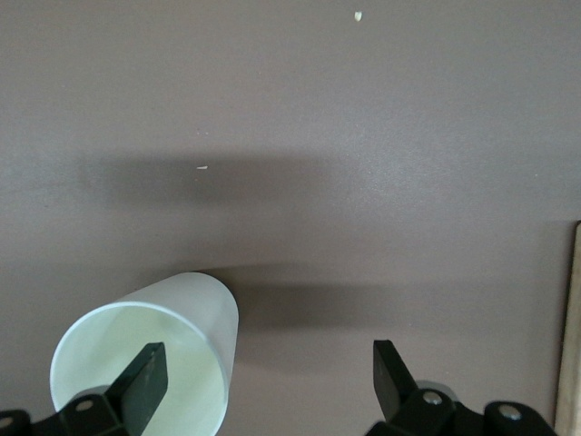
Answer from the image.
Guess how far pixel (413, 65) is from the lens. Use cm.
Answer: 20.4cm
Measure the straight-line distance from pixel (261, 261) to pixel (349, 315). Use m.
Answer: 0.066m
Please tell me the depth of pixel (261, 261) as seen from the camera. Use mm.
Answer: 222mm
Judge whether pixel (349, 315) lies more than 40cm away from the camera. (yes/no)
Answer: no
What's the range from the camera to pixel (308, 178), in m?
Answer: 0.215m
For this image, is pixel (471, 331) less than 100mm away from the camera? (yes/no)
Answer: no
